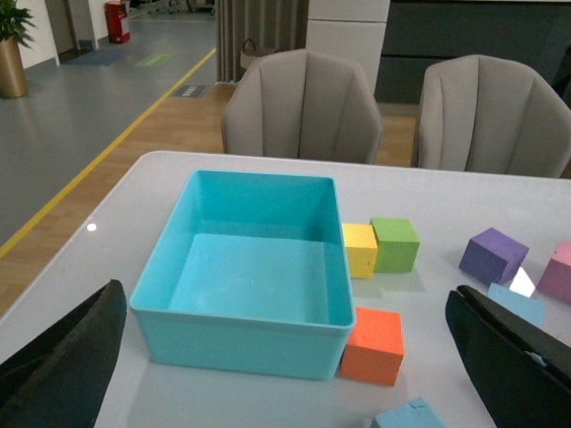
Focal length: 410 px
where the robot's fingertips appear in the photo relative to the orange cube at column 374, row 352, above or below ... above
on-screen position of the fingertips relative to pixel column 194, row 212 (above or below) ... below
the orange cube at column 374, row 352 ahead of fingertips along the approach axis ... 22.6 cm
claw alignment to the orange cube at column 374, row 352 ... right: 13.1 cm, down: 28.3 cm
